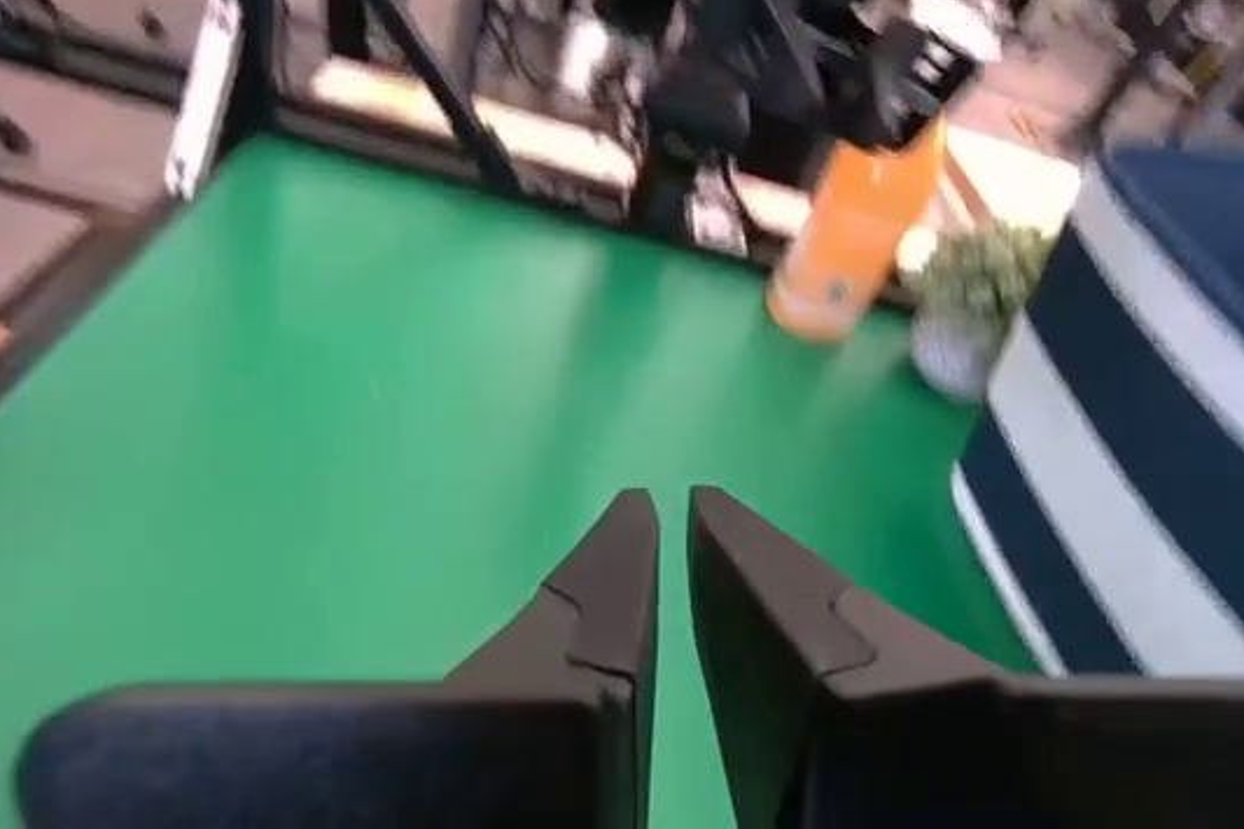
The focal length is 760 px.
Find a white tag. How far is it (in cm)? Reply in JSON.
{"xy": [215, 50], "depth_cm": 56.8}
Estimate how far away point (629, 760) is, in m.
0.060
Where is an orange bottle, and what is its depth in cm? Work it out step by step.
Location: (876, 190)
Edges: (812, 199), (898, 242)
Span in the image = √((898 − 812)² + (242 − 199)²) = 96 px
Physical span ≈ 7.3 cm
Distance = focal length × physical span ÷ span in the image = 760 × 7.3 ÷ 96 = 57.8 cm
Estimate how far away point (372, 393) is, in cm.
46.7
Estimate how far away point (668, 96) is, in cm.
59.1
